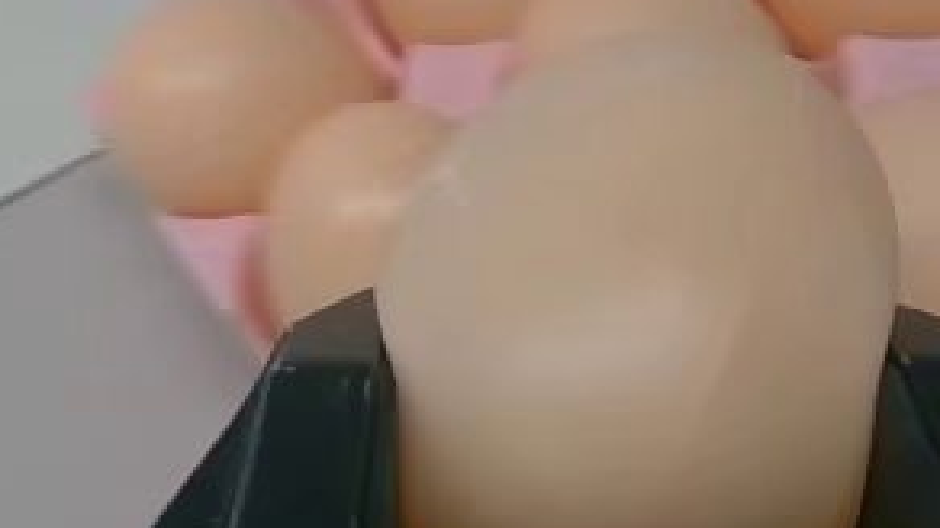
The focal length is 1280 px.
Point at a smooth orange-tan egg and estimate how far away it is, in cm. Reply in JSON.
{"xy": [223, 72], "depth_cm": 17.7}
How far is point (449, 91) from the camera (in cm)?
17.9
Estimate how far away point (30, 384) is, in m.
0.198
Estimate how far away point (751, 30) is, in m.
0.168
